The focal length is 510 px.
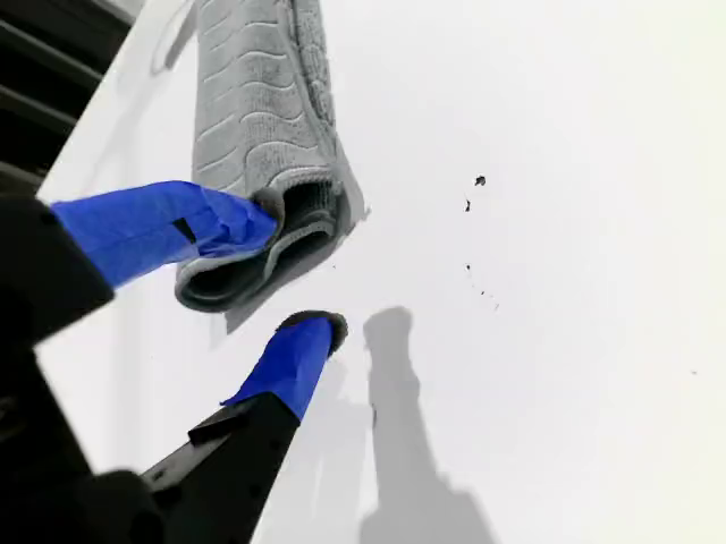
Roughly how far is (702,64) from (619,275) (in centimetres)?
5.2

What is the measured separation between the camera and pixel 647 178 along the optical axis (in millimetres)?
117

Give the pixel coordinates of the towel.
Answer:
(267, 149)

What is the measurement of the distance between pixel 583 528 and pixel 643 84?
0.334 feet

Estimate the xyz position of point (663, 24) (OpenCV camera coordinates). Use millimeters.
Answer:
(73, -61, 126)

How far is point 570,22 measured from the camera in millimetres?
144

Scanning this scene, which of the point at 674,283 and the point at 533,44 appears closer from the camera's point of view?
the point at 674,283

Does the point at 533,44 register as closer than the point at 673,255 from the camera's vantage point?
No

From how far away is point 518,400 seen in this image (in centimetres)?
12.0

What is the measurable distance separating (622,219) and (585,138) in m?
0.025

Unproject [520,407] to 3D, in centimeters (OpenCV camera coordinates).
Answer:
(3.6, 3.2, 11.9)

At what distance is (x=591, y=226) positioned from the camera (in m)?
0.122

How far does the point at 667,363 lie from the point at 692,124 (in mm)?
54

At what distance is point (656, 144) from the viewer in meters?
0.118

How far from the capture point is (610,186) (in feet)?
0.400

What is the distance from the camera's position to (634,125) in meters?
0.123

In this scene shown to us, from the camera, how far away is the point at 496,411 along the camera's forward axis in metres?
0.123
